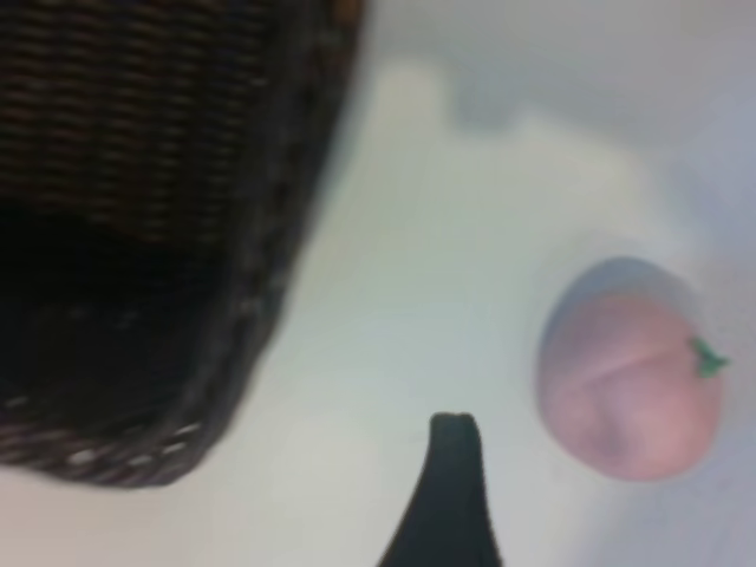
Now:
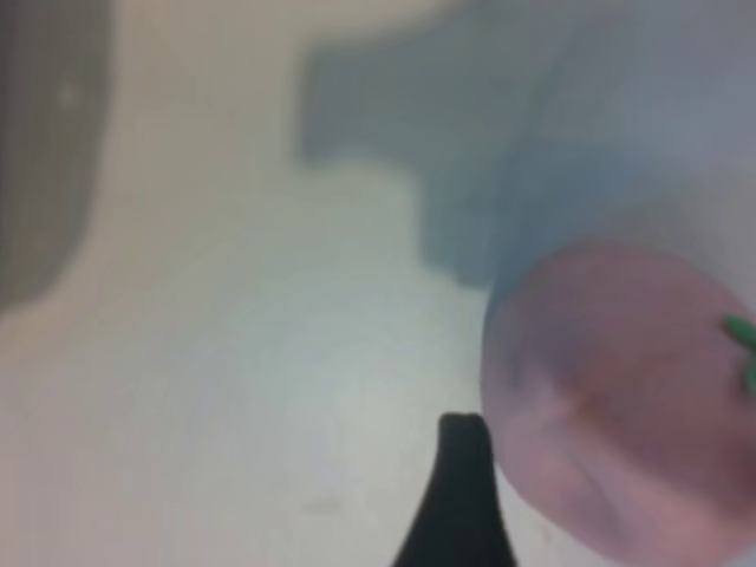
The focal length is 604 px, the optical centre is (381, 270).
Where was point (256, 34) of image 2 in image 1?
[478, 170]
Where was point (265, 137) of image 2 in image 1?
[467, 223]
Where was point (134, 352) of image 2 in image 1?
[357, 330]
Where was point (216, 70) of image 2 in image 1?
[450, 183]
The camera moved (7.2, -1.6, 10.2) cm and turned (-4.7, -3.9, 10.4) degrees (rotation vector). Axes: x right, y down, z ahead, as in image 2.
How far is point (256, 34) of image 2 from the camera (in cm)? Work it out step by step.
Same point in image 1: (478, 170)
Lens distortion: small
Without the rotation = (478, 170) rotated by (4.7, 3.9, -10.4) degrees = (498, 97)
Parallax in x = 498 - 256 = 242 px
Pixels from centre = 498 - 381 = 117 px
Depth = (focal length * move right - pixels from centre * move ahead) / parallax = (604 * 7.2 - 117 * 10.2) / 242 = (4348.8 - 1193.4) / 242 = 3155.4 / 242 = 13.0 cm
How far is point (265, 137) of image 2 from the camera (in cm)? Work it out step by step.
Same point in image 1: (467, 223)
Lens distortion: small
Without the rotation = (467, 223) rotated by (4.7, 3.9, -10.4) degrees = (496, 153)
Parallax in x = 496 - 265 = 231 px
Pixels from centre = 496 - 381 = 115 px
Depth = (focal length * move right - pixels from centre * move ahead) / parallax = (604 * 7.2 - 115 * 10.2) / 231 = (4348.8 - 1173) / 231 = 3175.8 / 231 = 13.7 cm
